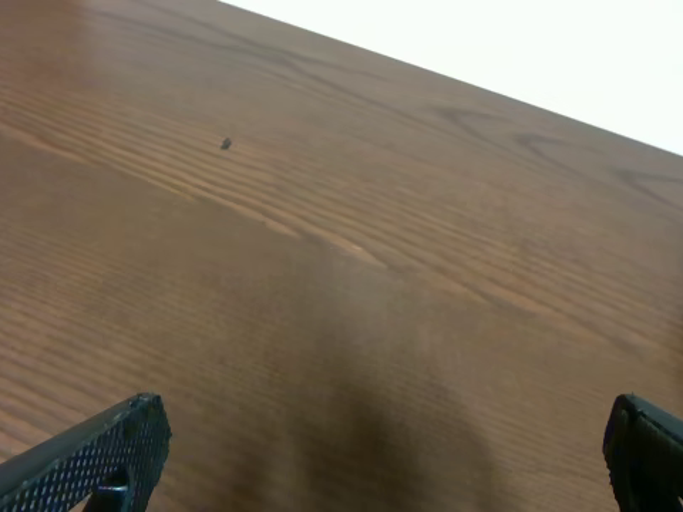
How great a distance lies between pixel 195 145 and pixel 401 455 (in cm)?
27.7

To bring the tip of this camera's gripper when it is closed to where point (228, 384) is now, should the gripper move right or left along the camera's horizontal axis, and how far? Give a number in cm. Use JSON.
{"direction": "left", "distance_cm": 6.3}

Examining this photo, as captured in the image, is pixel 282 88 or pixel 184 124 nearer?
pixel 184 124

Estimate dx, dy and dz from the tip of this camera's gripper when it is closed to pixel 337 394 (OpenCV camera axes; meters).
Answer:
(-0.008, 0.039, 0.147)

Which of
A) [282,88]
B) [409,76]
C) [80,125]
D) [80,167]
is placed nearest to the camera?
[80,167]

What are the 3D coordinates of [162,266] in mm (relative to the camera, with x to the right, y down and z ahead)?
(-105, 6, 283)

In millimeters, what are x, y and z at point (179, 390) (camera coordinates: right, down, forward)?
(-78, 66, 231)

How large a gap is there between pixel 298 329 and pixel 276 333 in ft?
0.041

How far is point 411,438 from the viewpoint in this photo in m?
0.231

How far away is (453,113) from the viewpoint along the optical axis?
0.495 meters

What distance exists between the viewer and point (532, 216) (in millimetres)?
384

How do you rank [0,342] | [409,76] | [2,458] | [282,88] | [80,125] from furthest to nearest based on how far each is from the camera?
[409,76], [282,88], [80,125], [0,342], [2,458]

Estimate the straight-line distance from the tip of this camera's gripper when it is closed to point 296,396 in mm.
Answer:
151

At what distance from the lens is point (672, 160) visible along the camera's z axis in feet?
1.692

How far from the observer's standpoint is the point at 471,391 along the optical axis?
255mm

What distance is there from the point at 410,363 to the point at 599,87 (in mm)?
444

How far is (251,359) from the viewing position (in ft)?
0.816

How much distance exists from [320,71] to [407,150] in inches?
6.14

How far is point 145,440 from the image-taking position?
9.3 cm

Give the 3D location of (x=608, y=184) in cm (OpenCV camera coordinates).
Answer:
(27.1, -7.3, 44.7)

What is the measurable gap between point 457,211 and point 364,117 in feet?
0.483

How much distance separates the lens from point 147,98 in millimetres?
408

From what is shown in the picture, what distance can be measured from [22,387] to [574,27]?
1.869ft

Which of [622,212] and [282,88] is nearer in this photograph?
[622,212]

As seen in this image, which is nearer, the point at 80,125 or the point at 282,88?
the point at 80,125

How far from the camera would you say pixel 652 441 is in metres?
0.077

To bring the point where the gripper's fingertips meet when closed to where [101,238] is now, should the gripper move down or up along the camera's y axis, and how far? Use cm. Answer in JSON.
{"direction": "up", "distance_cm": 4.5}
